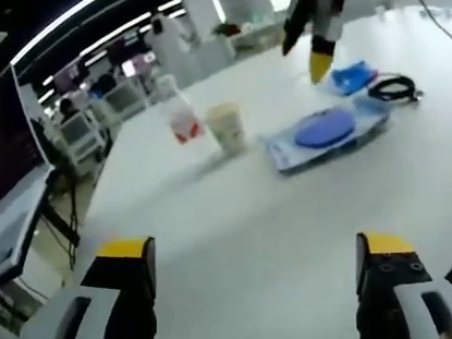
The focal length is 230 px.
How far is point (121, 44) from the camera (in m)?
2.807
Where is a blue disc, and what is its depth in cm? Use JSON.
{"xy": [327, 128], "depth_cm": 36.2}
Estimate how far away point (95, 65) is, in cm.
445.6
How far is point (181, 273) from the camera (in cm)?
23.7
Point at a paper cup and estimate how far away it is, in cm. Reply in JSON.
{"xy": [222, 119], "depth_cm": 38.8}
